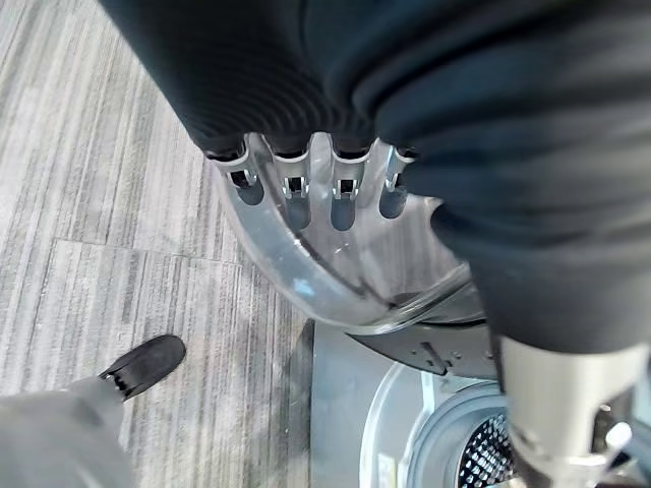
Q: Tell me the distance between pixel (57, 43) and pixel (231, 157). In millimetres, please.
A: 667
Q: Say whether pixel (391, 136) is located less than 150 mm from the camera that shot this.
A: yes
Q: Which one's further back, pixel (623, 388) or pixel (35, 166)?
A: pixel (35, 166)
